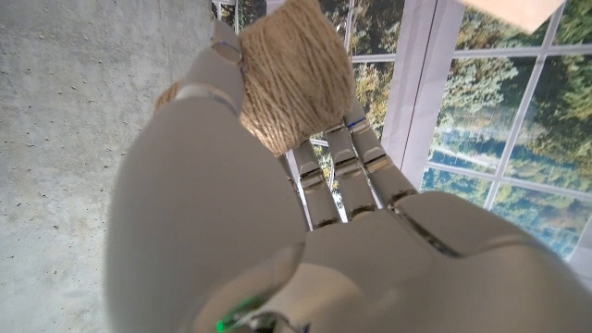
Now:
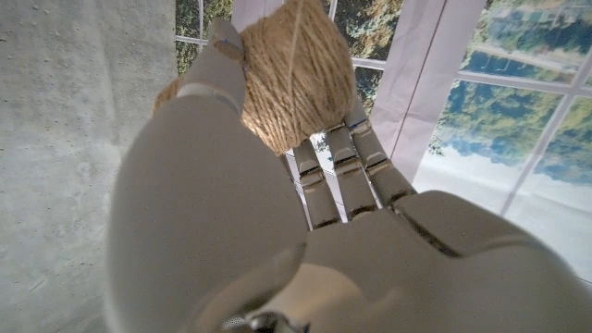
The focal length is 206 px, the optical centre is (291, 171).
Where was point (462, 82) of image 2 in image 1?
[429, 169]
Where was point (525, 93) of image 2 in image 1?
[470, 178]
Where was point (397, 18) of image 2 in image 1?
[382, 126]
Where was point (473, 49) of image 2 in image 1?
[433, 149]
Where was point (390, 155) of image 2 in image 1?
hidden
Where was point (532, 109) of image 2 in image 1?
[475, 188]
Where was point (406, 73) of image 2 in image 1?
[393, 160]
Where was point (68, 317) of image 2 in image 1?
out of view
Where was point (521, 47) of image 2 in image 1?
[461, 151]
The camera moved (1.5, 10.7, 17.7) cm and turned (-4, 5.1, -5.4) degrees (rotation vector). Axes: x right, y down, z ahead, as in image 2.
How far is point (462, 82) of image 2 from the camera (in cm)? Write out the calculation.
Same point in image 1: (429, 169)
Lens distortion: small, but non-square pixels can throw off triangulation
Estimated depth ≈ 29.6 cm
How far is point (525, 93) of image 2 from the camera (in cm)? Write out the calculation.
Same point in image 1: (470, 178)
Lens distortion: small, but non-square pixels can throw off triangulation
Estimated depth ≈ 26.5 cm
